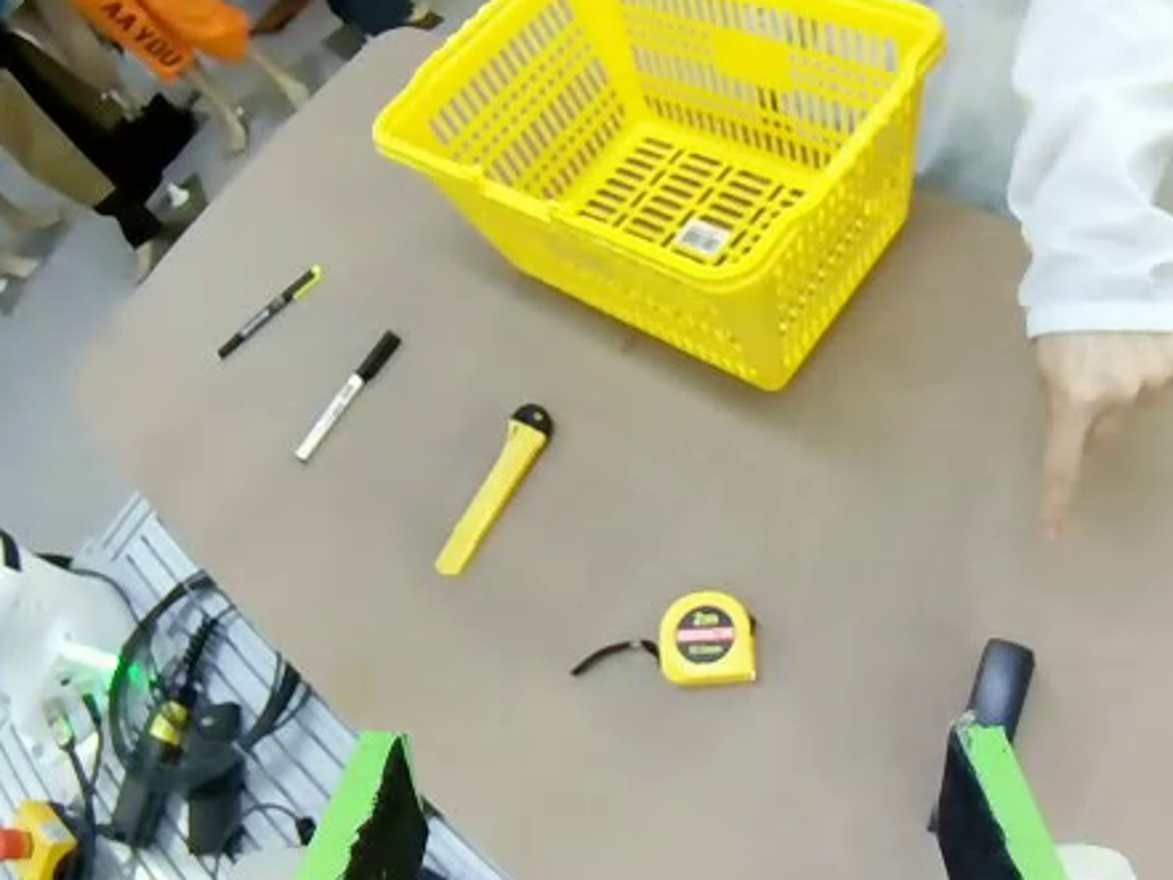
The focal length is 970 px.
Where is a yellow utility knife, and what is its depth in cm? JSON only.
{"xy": [530, 426], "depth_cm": 72.0}
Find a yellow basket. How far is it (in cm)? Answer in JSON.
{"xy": [674, 134], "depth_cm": 82.9}
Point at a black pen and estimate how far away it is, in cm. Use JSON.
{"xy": [312, 275], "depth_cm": 89.5}
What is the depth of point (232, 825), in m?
0.796
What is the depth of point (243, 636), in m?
0.900
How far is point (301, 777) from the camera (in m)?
0.814
